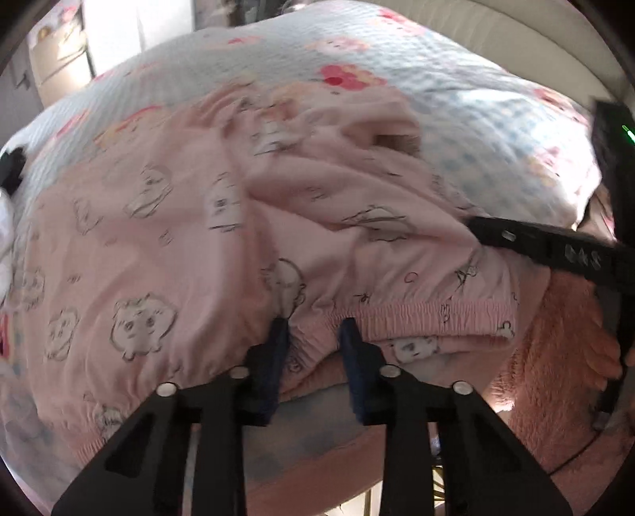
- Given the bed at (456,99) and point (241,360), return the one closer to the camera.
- Point (241,360)
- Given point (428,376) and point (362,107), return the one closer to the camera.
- Point (428,376)
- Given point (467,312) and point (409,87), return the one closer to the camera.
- Point (467,312)
